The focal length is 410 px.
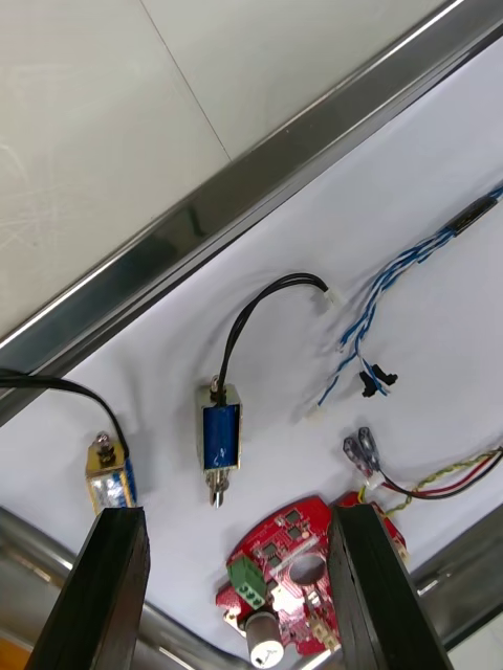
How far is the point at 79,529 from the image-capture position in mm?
165

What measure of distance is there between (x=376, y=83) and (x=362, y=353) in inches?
3.95

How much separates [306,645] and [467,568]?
0.316ft

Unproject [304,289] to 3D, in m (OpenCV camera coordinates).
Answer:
(0.024, -0.013, 0.156)

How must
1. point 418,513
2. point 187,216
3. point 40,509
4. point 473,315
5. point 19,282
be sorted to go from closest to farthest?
point 187,216, point 19,282, point 40,509, point 473,315, point 418,513

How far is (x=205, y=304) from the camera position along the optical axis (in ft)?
0.486

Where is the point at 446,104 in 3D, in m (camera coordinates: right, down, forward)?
(0.074, -0.080, 0.147)

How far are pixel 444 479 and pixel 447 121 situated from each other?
0.169 m

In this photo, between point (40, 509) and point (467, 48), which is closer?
point (467, 48)

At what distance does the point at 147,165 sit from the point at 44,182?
0.032m

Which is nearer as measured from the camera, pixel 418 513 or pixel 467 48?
pixel 467 48

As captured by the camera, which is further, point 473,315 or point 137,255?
point 473,315

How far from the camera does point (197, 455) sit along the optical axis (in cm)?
16.8

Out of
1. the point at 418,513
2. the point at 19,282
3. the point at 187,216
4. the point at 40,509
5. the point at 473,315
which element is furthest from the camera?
the point at 418,513

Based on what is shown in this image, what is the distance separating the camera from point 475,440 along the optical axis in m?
0.207

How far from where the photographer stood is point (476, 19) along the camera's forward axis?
110 millimetres

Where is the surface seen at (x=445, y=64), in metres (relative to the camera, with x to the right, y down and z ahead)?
(0.059, -0.075, 0.117)

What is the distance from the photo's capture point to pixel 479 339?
0.613 feet

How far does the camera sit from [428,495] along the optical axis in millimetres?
211

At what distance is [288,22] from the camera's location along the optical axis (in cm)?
12.8

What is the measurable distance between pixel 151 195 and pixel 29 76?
0.046 meters

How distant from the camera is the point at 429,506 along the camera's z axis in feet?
0.703

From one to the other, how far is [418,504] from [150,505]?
137 millimetres
